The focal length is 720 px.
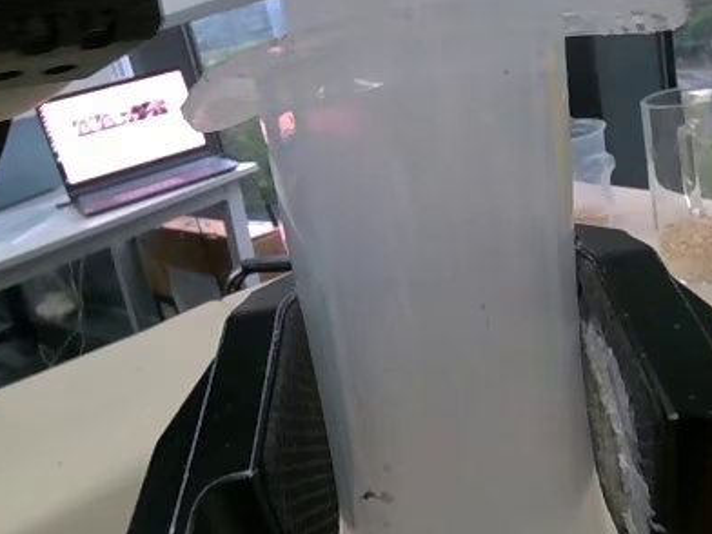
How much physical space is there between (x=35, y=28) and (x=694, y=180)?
43.3 centimetres

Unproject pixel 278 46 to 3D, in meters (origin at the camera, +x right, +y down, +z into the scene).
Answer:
(-0.008, -0.024, 0.077)

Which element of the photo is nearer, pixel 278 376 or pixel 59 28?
pixel 278 376

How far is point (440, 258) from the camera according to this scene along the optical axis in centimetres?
7.5

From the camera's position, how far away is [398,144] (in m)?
0.07

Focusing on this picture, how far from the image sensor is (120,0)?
0.392 ft

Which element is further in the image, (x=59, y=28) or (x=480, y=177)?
(x=59, y=28)

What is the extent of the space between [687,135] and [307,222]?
0.43 m

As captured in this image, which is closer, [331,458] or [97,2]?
[331,458]

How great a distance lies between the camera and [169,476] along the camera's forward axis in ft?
0.21

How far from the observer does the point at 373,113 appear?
0.07 metres

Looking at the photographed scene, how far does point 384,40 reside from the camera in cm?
7.1

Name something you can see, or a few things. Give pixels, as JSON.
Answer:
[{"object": "large clear plastic syringe", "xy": [427, 335]}]

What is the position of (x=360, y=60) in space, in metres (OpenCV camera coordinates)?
(0.001, -0.021, 0.073)

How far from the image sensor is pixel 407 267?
0.247 ft

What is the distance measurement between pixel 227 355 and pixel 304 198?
1.9 cm

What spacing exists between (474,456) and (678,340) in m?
0.03

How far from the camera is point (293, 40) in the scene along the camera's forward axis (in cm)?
7.6
